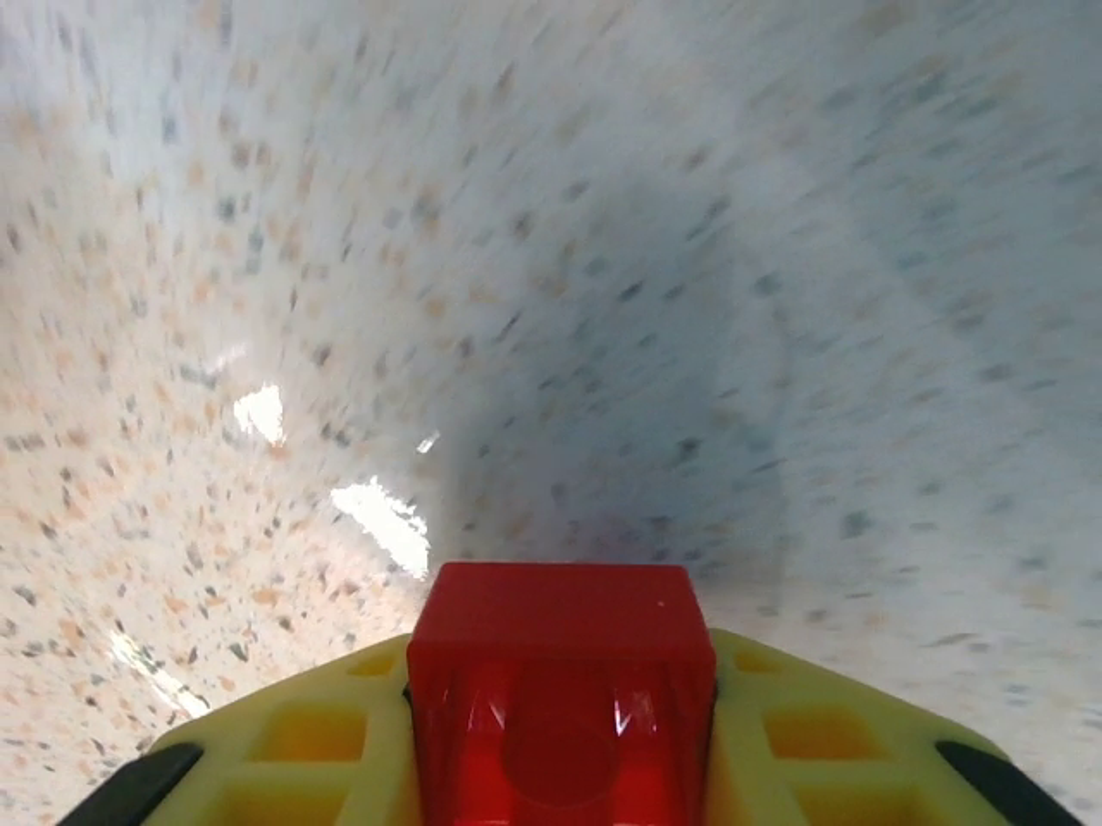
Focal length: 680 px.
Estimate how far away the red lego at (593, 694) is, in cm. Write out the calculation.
True span ≈ 3.2 cm
Edge pixels: (410, 694), (713, 694)
Span in pixels = 713 - 410 = 303 px
Depth = focal length * true span / span in pixels = 680 * 3.2 / 303 = 7.2 cm
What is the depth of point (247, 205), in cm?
10.1
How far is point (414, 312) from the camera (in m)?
0.102
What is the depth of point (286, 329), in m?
0.104
